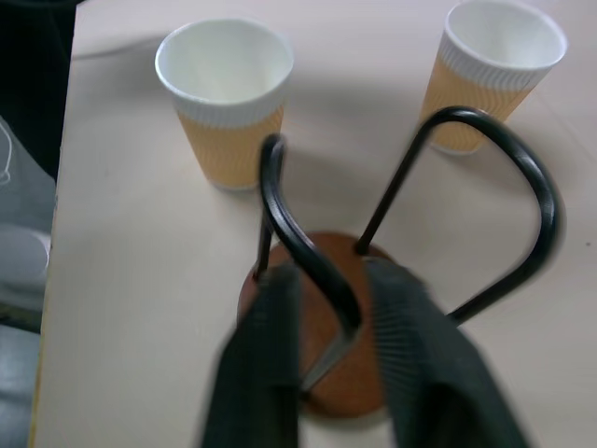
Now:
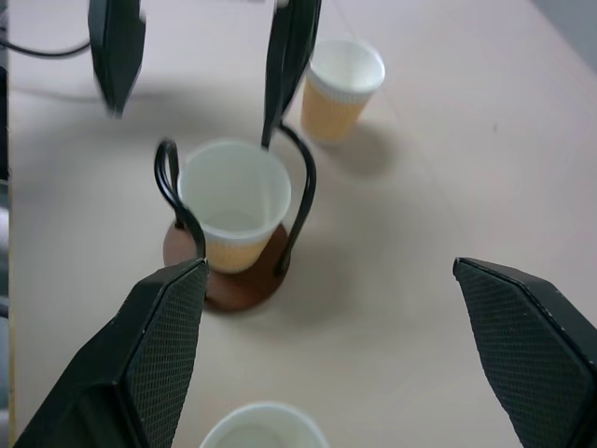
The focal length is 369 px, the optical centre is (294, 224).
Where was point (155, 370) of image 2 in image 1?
on the gripper
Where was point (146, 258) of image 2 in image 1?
[216, 318]
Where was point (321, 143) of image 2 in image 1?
[449, 153]
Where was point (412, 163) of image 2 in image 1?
[586, 179]
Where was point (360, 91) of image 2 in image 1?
[529, 70]
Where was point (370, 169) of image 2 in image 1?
[524, 188]
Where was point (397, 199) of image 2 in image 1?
[573, 231]
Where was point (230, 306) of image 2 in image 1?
[337, 402]
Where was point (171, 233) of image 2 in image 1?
[249, 283]
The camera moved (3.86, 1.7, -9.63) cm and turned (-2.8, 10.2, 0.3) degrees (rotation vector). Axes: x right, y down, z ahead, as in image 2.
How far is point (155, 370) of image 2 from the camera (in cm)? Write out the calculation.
Match in image 1: it moves with the camera, so can't triangulate
Estimated depth ≈ 6.7 cm
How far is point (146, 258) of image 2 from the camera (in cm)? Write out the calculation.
Match in image 1: (216, 318)
Lens distortion: small
Without the rotation = (216, 318) rotated by (2.8, -10.2, -0.3) degrees = (146, 304)
Parallax in y = 304 - 258 = 46 px
Pixels from centre = 304 - 224 = 80 px
Depth = (focal length * move down - pixels from centre * move ahead) / parallax = (369 * 1.7 - 80 * (-9.63)) / 46 = (627.3 - (-770.4)) / 46 = 1397.7 / 46 = 30.4 cm
